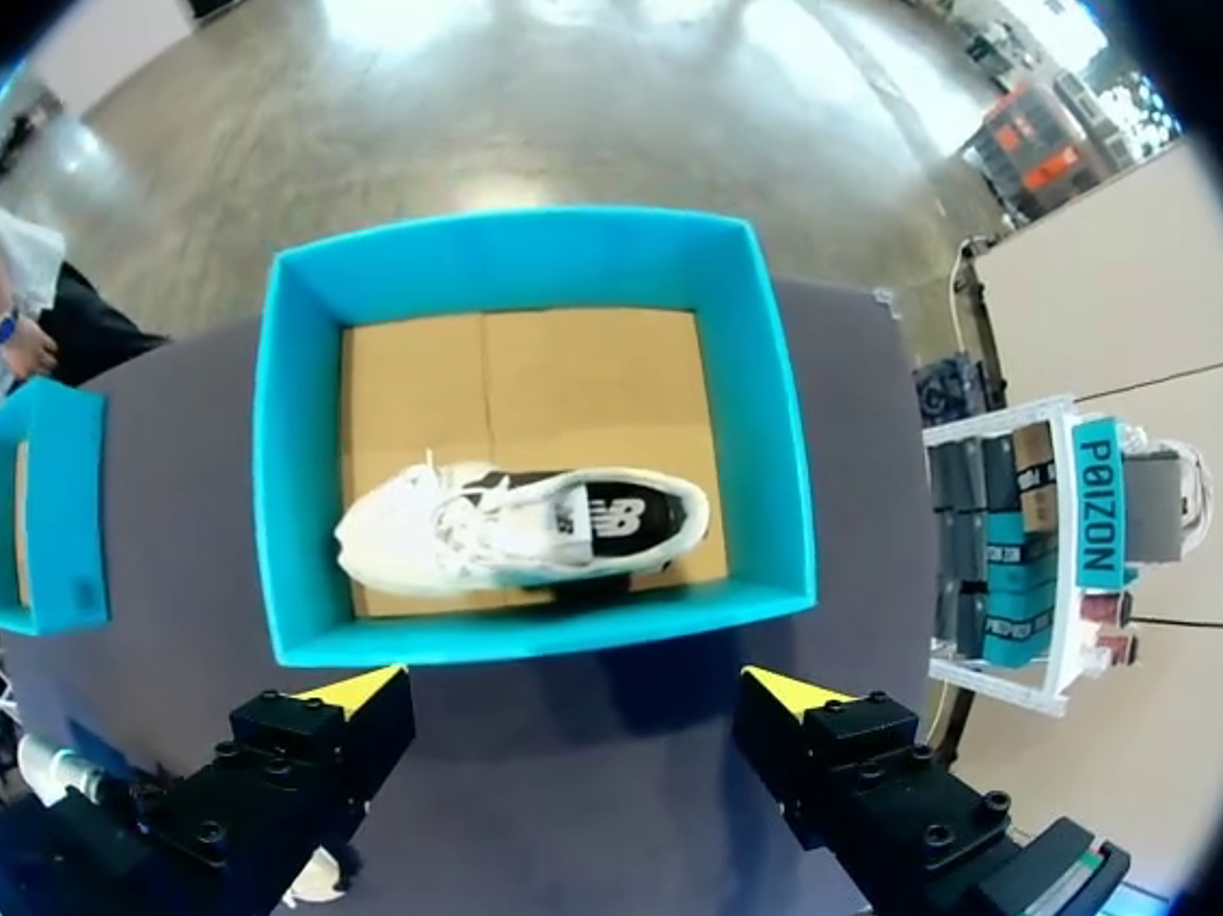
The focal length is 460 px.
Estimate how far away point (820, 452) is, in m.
0.440
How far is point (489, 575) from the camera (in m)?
0.308
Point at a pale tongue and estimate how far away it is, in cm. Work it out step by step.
Pixel: (549, 530)
Opposite edges: (491, 523), (588, 523)
Apparent size = 588 - 491 = 97 px
Actual size ≈ 6.6 cm
Depth = focal length * actual size / apparent size = 460 * 6.6 / 97 = 31.3 cm
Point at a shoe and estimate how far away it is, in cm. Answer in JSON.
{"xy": [448, 530], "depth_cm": 30.4}
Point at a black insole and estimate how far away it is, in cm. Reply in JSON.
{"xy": [636, 517], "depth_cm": 36.1}
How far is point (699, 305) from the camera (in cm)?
41.1
